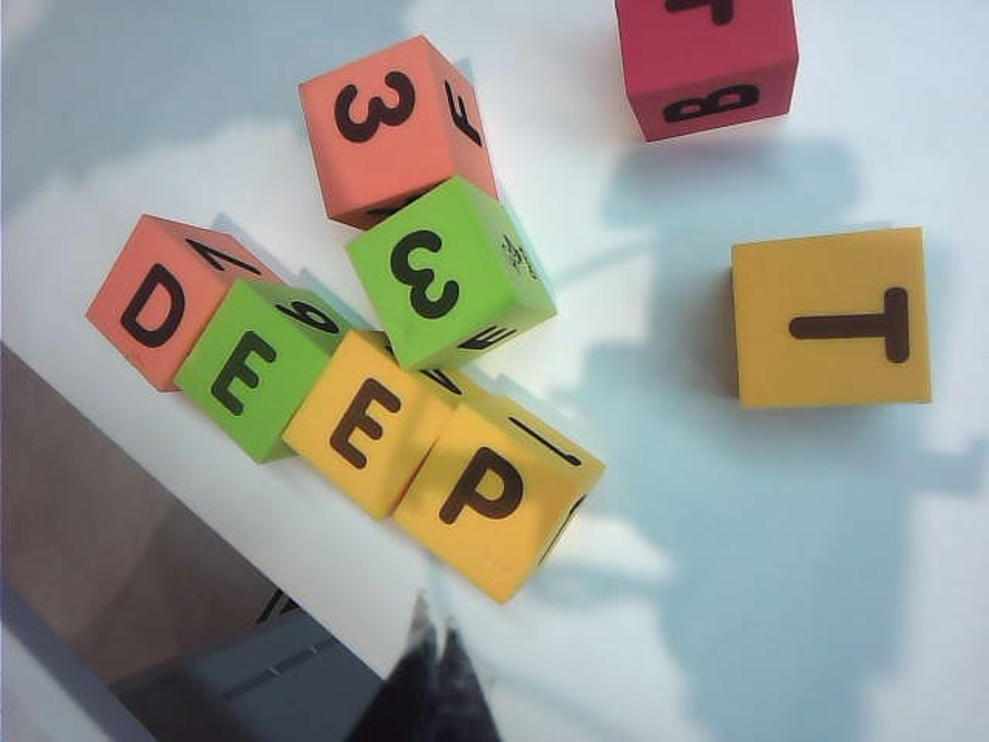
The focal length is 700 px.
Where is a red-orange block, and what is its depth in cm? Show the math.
Pixel: (173, 271)
Endpoints: (115, 345), (226, 235)
Size in pixels = √((226 - 115)² + (345 - 235)²) = 156 px
Real size ≈ 6.6 cm
Depth = focal length · real size / size in pixels = 700 · 6.6 / 156 = 29.6 cm
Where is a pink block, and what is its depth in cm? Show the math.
Pixel: (708, 62)
Endpoints: (625, 71), (797, 52)
Size in pixels = √((797 - 625)² + (71 - 52)²) = 173 px
Real size ≈ 5.0 cm
Depth = focal length · real size / size in pixels = 700 · 5.0 / 173 = 20.2 cm
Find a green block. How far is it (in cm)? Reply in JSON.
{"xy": [258, 356], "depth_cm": 26.7}
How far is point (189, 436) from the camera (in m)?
0.337
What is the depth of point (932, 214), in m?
0.239
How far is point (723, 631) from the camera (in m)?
0.263
